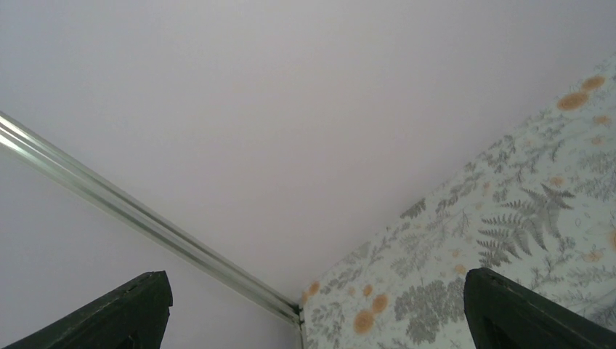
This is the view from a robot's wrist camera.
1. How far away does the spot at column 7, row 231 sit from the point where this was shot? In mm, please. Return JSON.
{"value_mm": 375}
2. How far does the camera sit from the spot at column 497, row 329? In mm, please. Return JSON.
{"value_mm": 79}
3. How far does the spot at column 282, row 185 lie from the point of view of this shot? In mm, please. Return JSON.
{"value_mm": 557}
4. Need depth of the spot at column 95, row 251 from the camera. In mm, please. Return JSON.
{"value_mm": 442}
